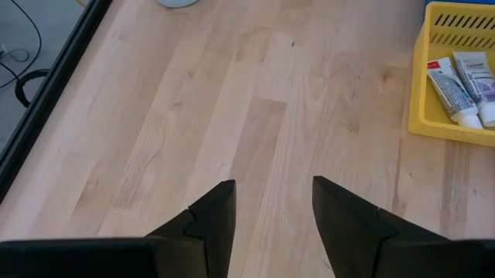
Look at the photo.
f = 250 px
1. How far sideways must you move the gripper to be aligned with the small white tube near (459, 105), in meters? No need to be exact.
0.22 m to the right
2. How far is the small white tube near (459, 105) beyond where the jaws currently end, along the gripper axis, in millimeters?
172 mm
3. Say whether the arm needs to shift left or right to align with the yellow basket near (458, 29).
right
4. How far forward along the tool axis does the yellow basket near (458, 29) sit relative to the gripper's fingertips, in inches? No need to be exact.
9 in
